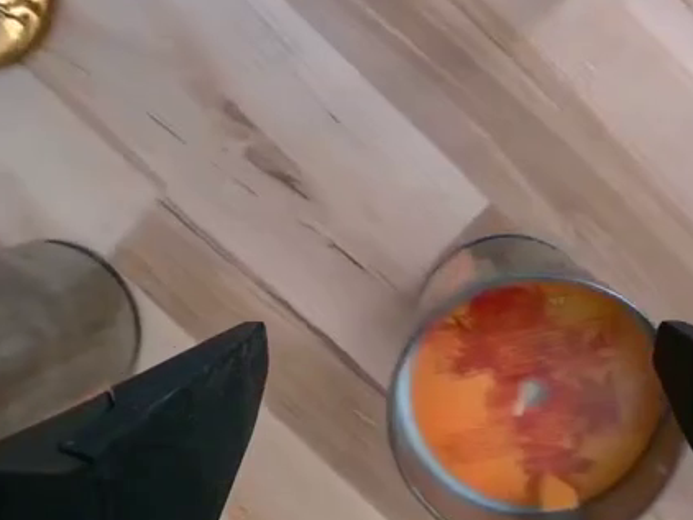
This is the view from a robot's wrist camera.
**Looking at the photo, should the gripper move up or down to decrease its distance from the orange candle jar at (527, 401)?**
down

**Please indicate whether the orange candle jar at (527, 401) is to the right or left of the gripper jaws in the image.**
right

